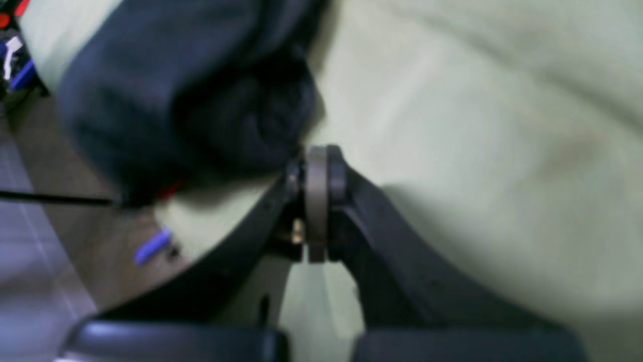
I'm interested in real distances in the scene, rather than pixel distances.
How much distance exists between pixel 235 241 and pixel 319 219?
1.19 inches

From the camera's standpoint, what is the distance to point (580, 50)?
0.382 feet

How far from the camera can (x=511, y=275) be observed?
0.115m

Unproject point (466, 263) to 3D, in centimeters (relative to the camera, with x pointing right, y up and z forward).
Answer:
(6.4, -3.6, 12.1)

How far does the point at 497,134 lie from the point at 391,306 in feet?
0.333

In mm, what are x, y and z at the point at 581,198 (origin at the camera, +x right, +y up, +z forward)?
(105, -7, 110)

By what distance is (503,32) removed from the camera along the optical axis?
0.421 ft

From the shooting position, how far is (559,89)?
0.118 metres

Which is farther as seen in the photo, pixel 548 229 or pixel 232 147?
pixel 232 147

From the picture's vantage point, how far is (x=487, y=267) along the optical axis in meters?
0.119

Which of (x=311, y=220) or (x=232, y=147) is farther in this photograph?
(x=232, y=147)

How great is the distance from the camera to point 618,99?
0.110 metres

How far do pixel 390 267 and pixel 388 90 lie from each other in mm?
109

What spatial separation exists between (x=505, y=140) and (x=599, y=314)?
0.250ft

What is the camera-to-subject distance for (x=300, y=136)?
0.521ft

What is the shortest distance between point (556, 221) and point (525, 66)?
6.9 centimetres

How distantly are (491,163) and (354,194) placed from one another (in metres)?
0.076

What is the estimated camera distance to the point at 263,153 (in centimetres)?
15.5

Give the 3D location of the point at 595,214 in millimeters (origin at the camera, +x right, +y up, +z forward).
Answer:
(109, -13, 108)

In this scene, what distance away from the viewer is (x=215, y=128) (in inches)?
6.06
